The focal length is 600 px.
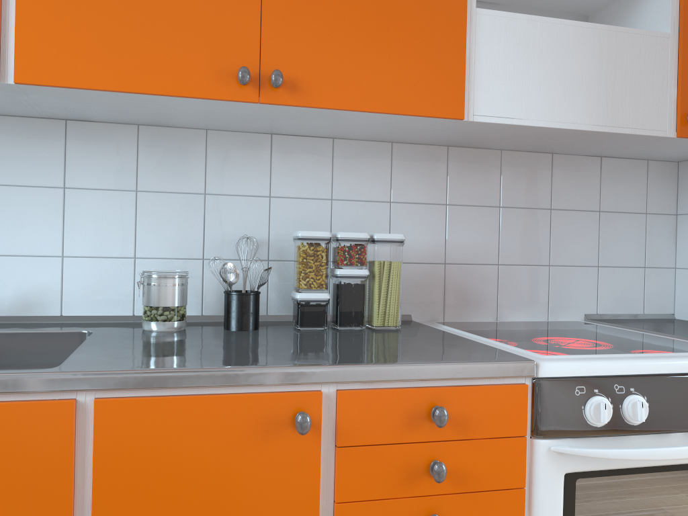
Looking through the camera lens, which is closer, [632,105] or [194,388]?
[194,388]

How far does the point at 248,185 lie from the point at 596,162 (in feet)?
3.85

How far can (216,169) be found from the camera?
1708 millimetres

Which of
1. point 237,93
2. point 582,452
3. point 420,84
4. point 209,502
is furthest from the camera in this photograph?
point 420,84

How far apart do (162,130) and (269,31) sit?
0.47 meters

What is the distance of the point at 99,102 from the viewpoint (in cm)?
141

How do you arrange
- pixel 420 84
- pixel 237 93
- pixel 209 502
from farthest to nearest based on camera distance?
pixel 420 84 > pixel 237 93 > pixel 209 502

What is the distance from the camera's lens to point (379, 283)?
63.3 inches

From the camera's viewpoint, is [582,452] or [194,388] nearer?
[194,388]

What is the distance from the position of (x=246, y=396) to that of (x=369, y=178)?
94cm

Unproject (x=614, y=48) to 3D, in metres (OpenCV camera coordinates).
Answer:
(0.78, -0.55, 1.61)

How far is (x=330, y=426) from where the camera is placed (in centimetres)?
111

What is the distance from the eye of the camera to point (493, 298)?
192cm

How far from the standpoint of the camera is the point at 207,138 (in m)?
1.70

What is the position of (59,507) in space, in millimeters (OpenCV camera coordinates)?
(-444, 427, 992)

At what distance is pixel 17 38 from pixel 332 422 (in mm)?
1023

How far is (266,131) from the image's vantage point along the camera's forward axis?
1.71 metres

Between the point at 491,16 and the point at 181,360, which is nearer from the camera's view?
the point at 181,360

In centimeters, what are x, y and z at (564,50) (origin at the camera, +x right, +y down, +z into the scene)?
(63, -53, 158)

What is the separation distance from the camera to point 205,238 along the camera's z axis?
170cm

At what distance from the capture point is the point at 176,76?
133 centimetres

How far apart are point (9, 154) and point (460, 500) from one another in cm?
139

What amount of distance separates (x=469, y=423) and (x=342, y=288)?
0.53 meters
